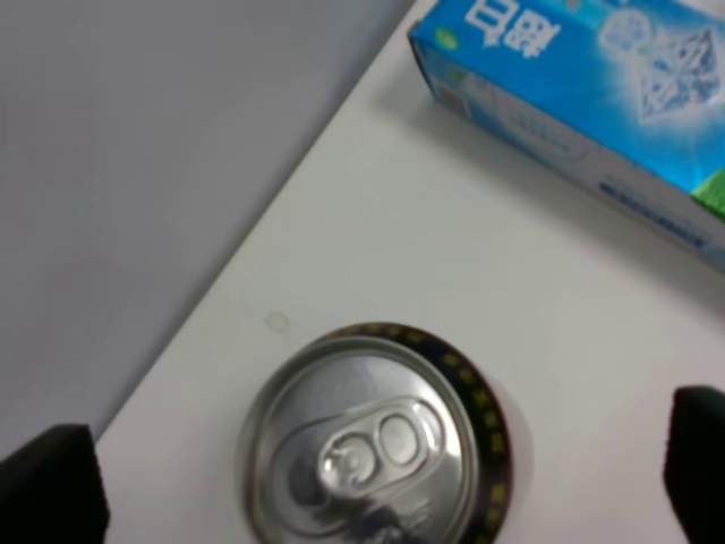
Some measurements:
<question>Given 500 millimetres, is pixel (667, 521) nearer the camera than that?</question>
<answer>yes</answer>
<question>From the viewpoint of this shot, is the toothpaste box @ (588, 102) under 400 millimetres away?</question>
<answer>yes</answer>
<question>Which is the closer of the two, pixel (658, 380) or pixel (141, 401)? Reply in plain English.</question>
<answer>Pixel (658, 380) is the nearer one.</answer>
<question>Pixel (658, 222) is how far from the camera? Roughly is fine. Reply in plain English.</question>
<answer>250 millimetres.</answer>
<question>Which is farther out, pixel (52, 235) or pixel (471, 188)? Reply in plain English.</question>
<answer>Pixel (471, 188) is the more distant one.</answer>
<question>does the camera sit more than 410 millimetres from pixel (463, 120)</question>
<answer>no</answer>
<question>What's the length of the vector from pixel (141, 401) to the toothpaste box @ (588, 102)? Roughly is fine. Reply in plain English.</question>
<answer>220 millimetres or so.</answer>
